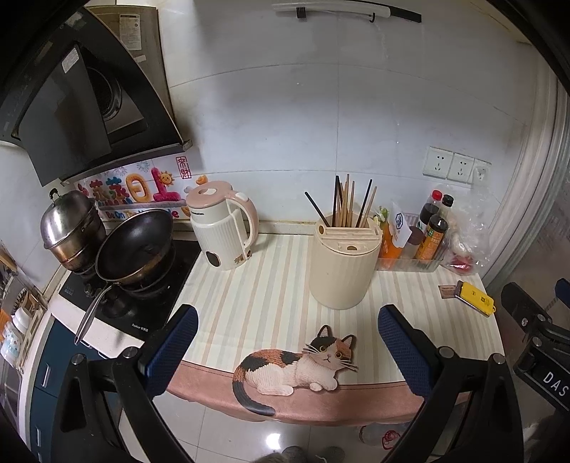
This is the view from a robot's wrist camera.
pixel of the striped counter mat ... x=263, y=296
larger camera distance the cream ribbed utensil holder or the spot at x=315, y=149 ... spot at x=315, y=149
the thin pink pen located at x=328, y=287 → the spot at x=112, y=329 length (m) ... Thin pink pen not visible.
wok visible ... YES.
